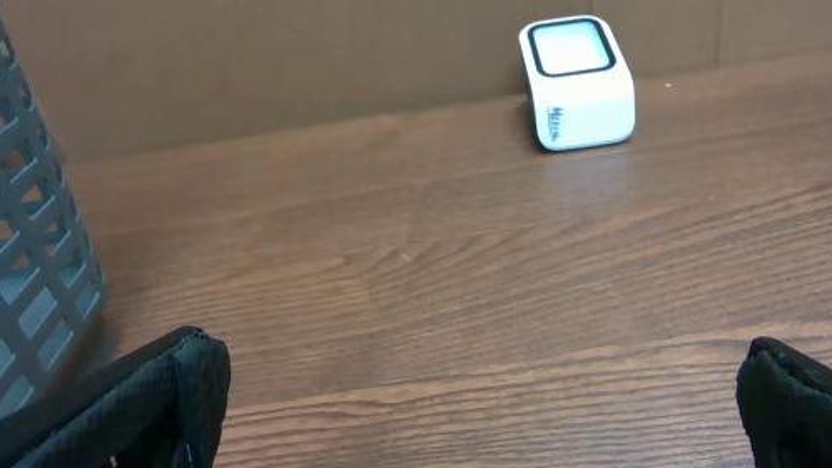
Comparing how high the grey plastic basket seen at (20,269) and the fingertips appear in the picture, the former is higher.
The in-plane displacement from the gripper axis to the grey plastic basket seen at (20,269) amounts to 22.4 cm to the left and 8.8 cm down.
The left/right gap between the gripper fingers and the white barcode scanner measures 8.9 cm to the right.
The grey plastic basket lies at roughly 26.3 cm from the camera.
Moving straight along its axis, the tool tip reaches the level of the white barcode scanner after 38.2 cm.
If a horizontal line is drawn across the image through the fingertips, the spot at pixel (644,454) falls below it.
